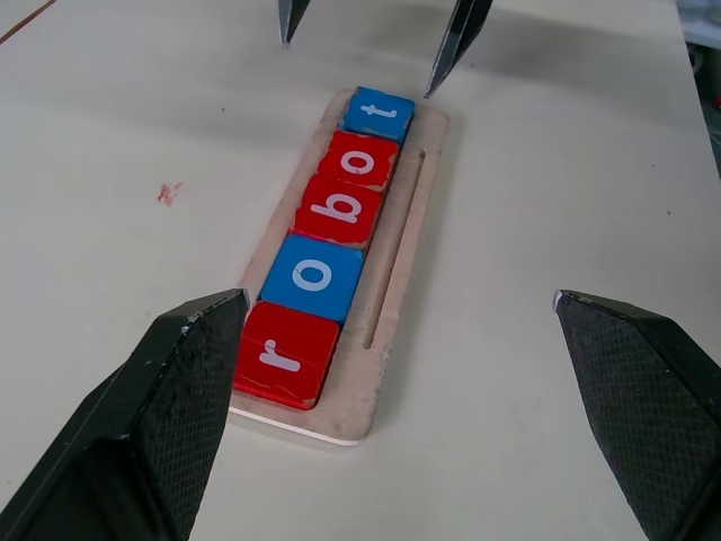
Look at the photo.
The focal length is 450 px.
**In this picture, how far from the camera is the spot at pixel column 414, row 180?
a: 38.5 cm b: 19.8 cm**
b

**Let me check the distance from the spot at pixel column 230, row 313 to the spot at pixel column 379, row 193.
a: 5.7 cm b: 11.0 cm**
b

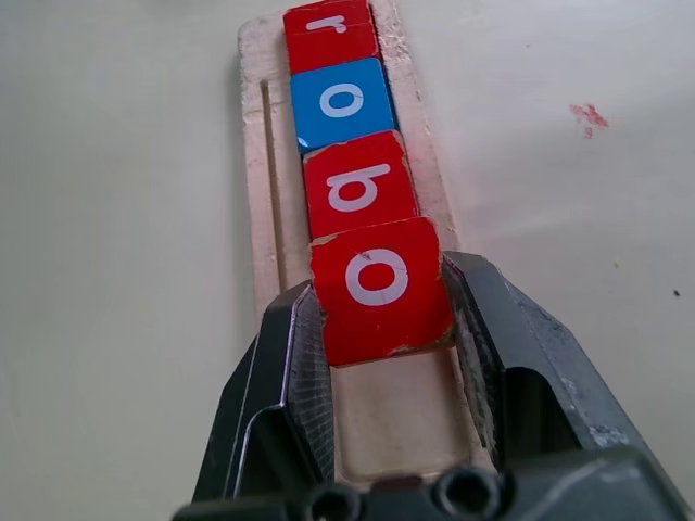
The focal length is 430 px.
**In this picture, how far from the camera is the spot at pixel column 289, row 24?
a: 54.6 cm b: 28.5 cm c: 104.9 cm d: 14.8 cm**
d

**Let me check the distance from the spot at pixel column 289, row 24 to the spot at pixel column 365, row 452.
a: 13.9 cm b: 19.5 cm**
a

